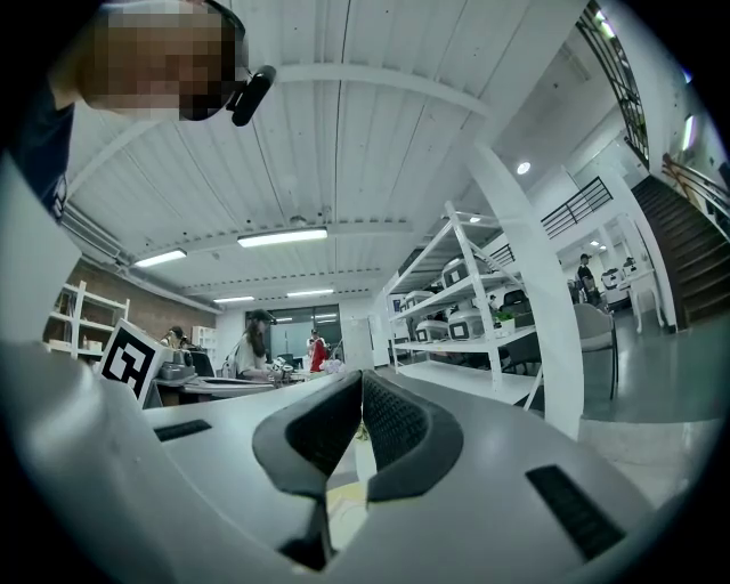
Need depth of the spot at column 382, row 292 from the camera.
Somewhere near 5.06 meters.
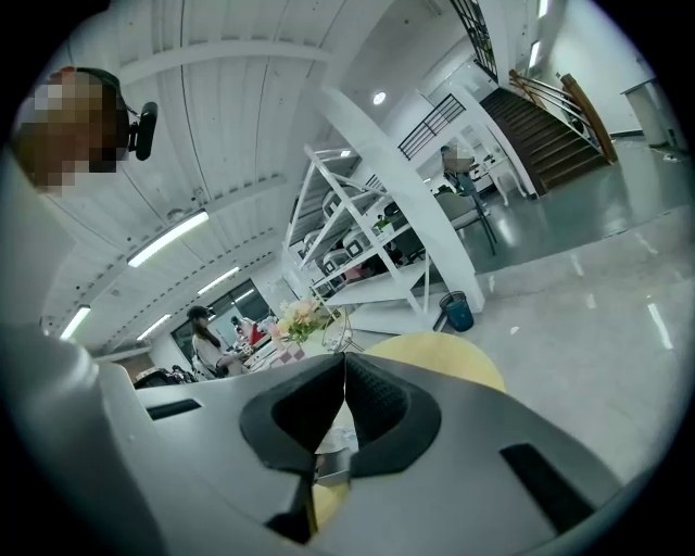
Need depth of the spot at column 465, row 358 from the camera.
Somewhere near 0.32 meters.
